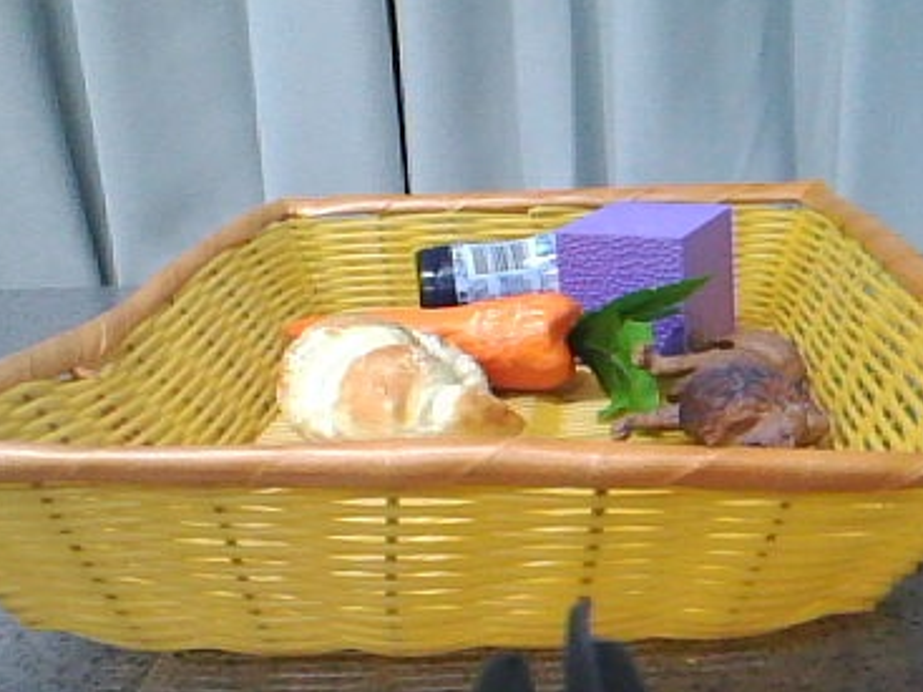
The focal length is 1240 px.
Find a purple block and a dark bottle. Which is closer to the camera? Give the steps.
Purple block: pixel (650, 260), depth ≈ 51.5 cm
Dark bottle: pixel (489, 273), depth ≈ 57.2 cm
Comparison: 51.5 < 57.2
Answer: purple block
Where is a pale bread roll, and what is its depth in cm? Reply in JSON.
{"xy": [388, 383], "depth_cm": 42.2}
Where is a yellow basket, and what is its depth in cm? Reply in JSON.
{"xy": [446, 549], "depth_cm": 27.7}
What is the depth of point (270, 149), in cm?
75.2
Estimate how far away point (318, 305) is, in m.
0.609
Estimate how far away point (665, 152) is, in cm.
74.2
